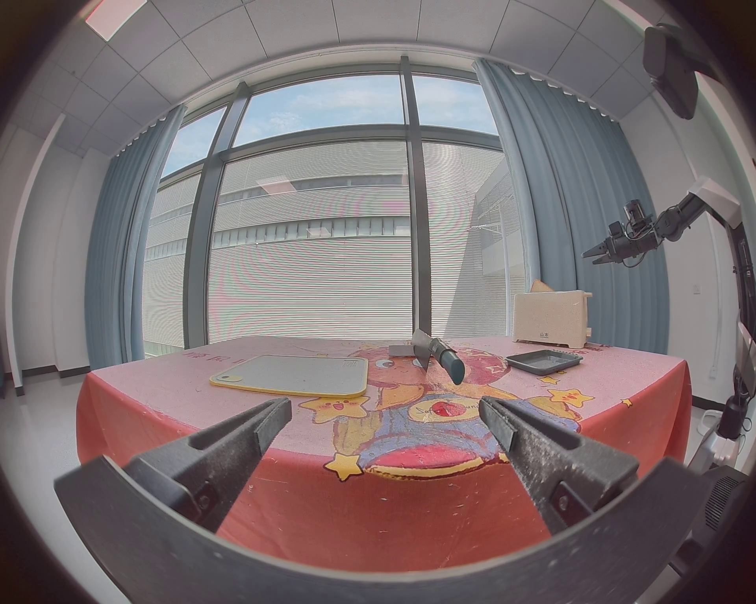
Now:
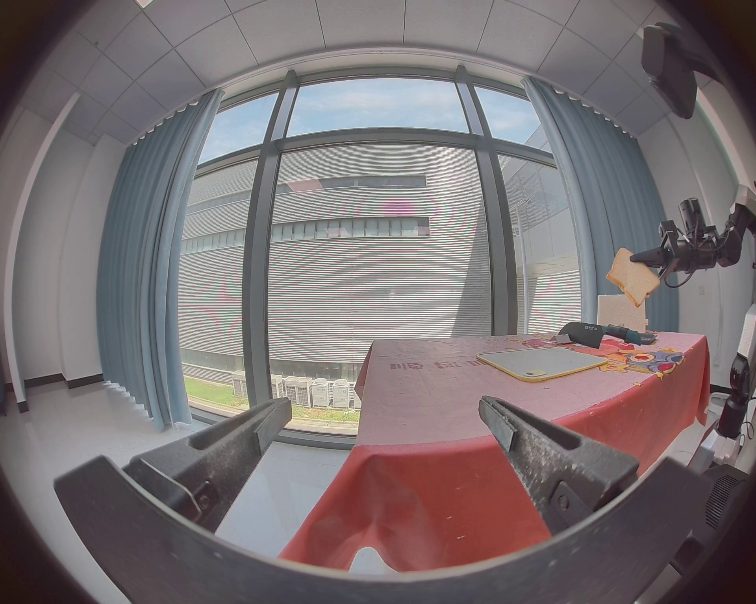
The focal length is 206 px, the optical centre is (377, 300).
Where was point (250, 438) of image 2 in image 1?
on the gripper
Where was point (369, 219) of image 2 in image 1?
[295, 223]
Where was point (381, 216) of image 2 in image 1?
[306, 220]
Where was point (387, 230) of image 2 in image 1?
[311, 234]
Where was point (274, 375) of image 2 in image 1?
hidden
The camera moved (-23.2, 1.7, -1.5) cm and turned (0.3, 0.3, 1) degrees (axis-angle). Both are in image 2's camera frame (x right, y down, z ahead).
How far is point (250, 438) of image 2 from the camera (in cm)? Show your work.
In image 1: it moves with the camera, so can't triangulate
Depth ≈ 6.2 cm
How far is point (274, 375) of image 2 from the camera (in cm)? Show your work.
In image 1: hidden, so can't triangulate
Depth ≈ 59.5 cm
